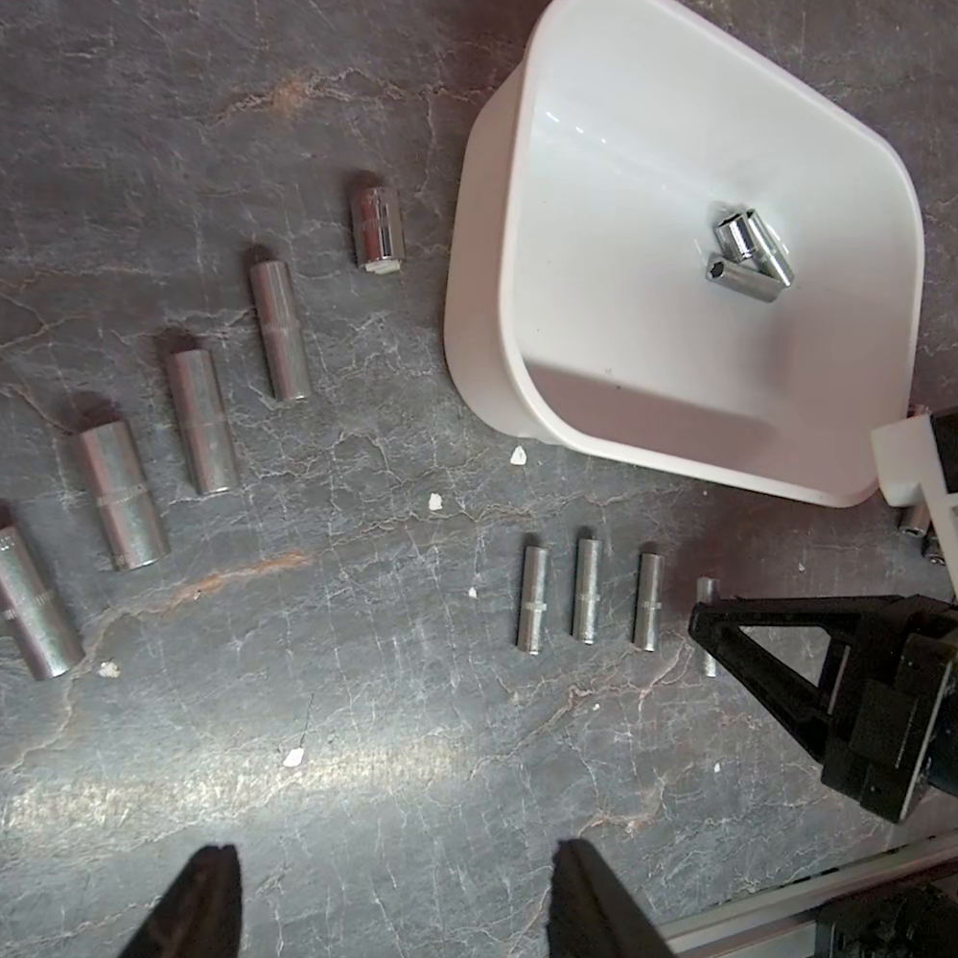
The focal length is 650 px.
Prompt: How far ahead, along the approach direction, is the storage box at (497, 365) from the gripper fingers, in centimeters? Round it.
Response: 17 centimeters

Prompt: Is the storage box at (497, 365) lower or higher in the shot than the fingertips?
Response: Higher

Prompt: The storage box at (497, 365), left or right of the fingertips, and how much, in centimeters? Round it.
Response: Right: 4 centimeters

